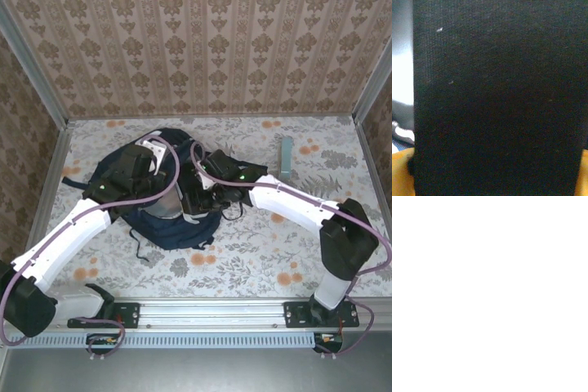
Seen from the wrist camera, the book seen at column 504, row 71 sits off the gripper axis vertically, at 5 cm up.
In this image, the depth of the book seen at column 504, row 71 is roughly 6 cm.
